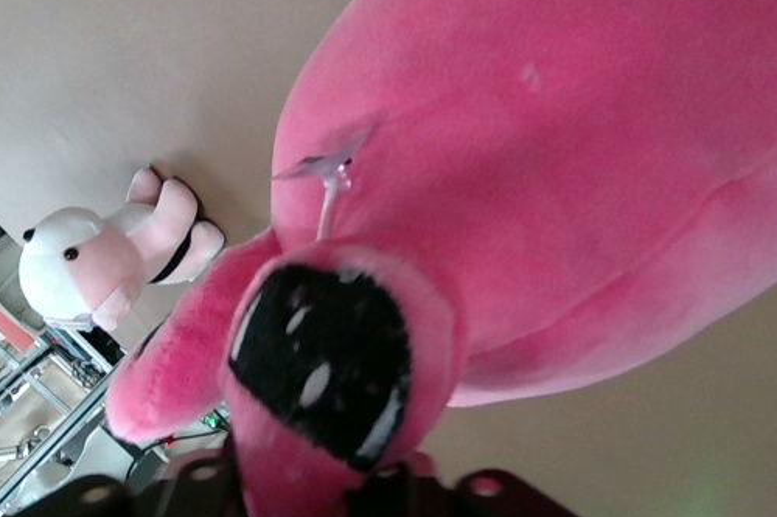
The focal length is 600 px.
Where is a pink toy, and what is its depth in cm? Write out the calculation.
Position in the image: (87, 266)
Opposite edges: (30, 304), (196, 200)
Size in pixels = sqrt((196 - 30)^2 + (304 - 200)^2) = 196 px
True size: about 17.4 cm
Depth = focal length * true size / size in pixels = 600 * 17.4 / 196 = 53.3 cm
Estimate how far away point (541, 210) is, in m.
0.13
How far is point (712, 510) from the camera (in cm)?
41.6
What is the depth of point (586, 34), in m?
0.14
